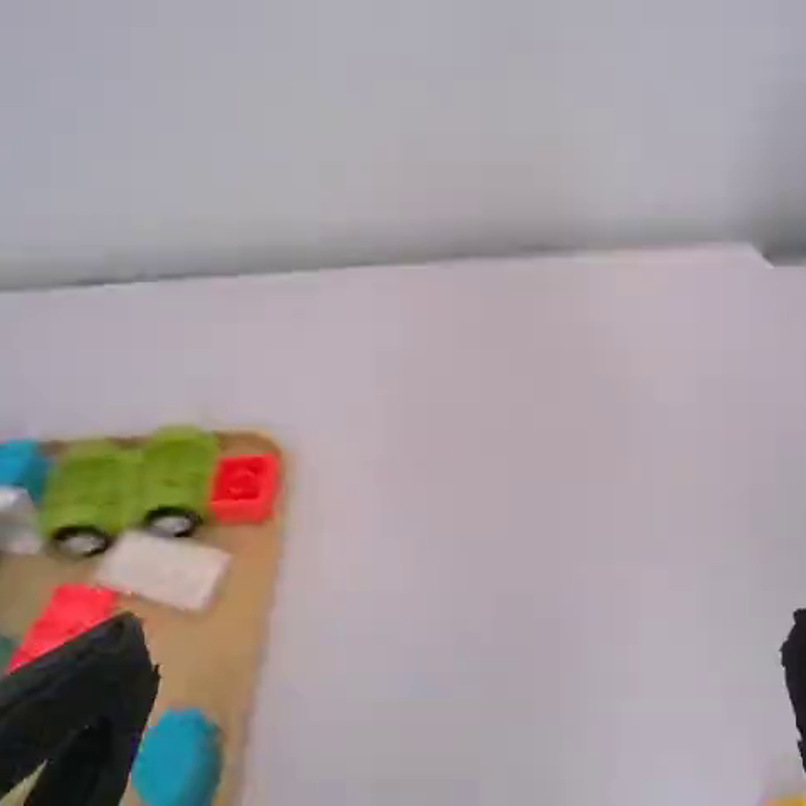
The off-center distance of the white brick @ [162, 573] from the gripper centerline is 6.3 inches to the left.
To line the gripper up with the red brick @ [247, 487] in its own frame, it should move 4.8 inches to the left and 4.9 inches down.
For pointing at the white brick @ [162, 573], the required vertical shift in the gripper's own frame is down.
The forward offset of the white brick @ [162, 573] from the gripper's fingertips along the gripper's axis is 7.8 inches.
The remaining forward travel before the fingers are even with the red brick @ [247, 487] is 9.2 inches.
